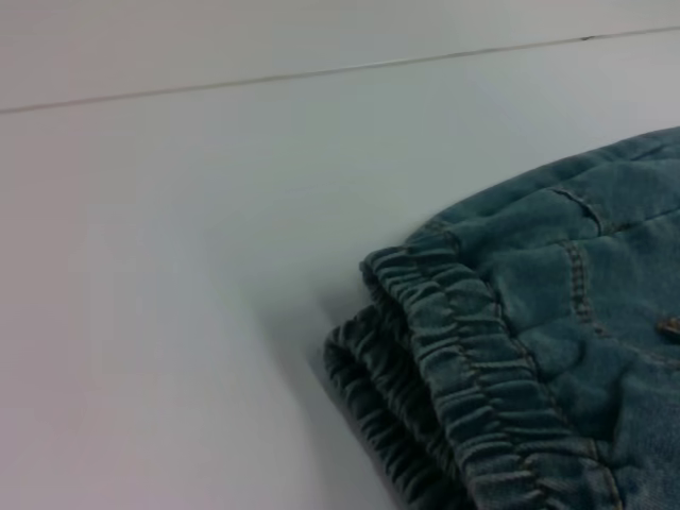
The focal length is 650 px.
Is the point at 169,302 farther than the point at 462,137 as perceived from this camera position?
No

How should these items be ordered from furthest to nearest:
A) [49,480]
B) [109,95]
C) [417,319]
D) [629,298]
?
[109,95] > [629,298] > [417,319] > [49,480]

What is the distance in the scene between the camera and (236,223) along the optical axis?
30.5cm

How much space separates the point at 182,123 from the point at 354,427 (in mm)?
198

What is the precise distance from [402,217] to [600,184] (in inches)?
4.26

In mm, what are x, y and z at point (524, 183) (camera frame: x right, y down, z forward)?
(105, -41, 356)

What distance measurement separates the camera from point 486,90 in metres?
0.443

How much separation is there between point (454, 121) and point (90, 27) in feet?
0.762

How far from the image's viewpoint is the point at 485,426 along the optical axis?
0.726 feet

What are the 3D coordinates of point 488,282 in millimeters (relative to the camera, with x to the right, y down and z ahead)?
(66, 10, 277)

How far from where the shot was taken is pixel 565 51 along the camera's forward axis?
20.09 inches

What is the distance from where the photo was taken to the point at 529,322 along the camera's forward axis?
270 mm

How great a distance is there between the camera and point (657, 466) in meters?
0.220

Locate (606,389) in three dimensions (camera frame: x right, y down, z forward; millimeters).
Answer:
(103, 49, 246)

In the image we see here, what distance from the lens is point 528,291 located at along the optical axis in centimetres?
28.0

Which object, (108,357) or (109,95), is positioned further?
(109,95)

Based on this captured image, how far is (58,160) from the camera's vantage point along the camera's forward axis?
313mm

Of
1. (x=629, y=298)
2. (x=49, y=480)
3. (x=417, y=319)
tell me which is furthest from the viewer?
(x=629, y=298)

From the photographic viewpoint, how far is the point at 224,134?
35.3 centimetres

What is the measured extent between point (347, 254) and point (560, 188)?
0.386 ft

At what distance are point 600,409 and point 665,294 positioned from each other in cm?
10.6

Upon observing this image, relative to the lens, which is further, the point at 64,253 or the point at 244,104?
the point at 244,104

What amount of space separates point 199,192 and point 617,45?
40.2 cm
